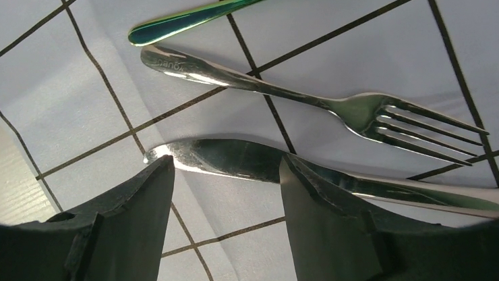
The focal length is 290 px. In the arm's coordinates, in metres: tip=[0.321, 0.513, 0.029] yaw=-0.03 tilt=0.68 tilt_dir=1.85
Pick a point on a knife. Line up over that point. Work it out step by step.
Knife: pixel (245, 160)
Where the gripper would land: (233, 151)
Gap right in the image: about 0.006 m
Gap up in the image: about -0.005 m
Image right, in the arm's axes = (cos(yaw), sin(yaw)) = (cos(-0.03), sin(-0.03)) = (1.000, -0.030)
Image up, in the arm's axes = (-sin(yaw), cos(yaw)) = (0.030, 1.000)
Move = gap right * image right + gap up * image up = 0.006 * (1.000, -0.030) + (-0.005) * (0.030, 1.000) = (0.006, -0.005) m
New position = tip + move = (0.321, 0.513) + (0.006, -0.005) = (0.327, 0.508) m
Distance to move = sqrt(0.006^2 + (-0.005)^2) = 0.008 m
Lined up already (within 0.02 m)? 0.008 < 0.02, so yes
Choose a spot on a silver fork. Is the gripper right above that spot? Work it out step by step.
Silver fork: pixel (367, 113)
Where the gripper would land: (233, 151)
Gap right in the image: about 0.066 m
Gap up in the image: about 0.024 m
Image right, in the arm's axes = (cos(yaw), sin(yaw)) = (cos(-0.03), sin(-0.03)) = (1.000, -0.030)
Image up, in the arm's axes = (-sin(yaw), cos(yaw)) = (0.030, 1.000)
Move = gap right * image right + gap up * image up = 0.066 * (1.000, -0.030) + 0.024 * (0.030, 1.000) = (0.067, 0.022) m
New position = tip + move = (0.321, 0.513) + (0.067, 0.022) = (0.388, 0.535) m
Distance to move = sqrt(0.067^2 + 0.022^2) = 0.071 m
Lined up (within 0.02 m)? 0.071 >= 0.02, so no
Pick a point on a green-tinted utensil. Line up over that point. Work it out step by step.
Green-tinted utensil: pixel (151, 32)
Where the gripper would land: (233, 151)
Gap right in the image: about -0.046 m
Gap up in the image: about 0.064 m
Image right, in the arm's axes = (cos(yaw), sin(yaw)) = (cos(-0.03), sin(-0.03)) = (1.000, -0.030)
Image up, in the arm's axes = (-sin(yaw), cos(yaw)) = (0.030, 1.000)
Move = gap right * image right + gap up * image up = -0.046 * (1.000, -0.030) + 0.064 * (0.030, 1.000) = (-0.044, 0.065) m
New position = tip + move = (0.321, 0.513) + (-0.044, 0.065) = (0.277, 0.578) m
Distance to move = sqrt((-0.044)^2 + 0.065^2) = 0.078 m
Lined up already (within 0.02 m)? 0.078 >= 0.02, so no
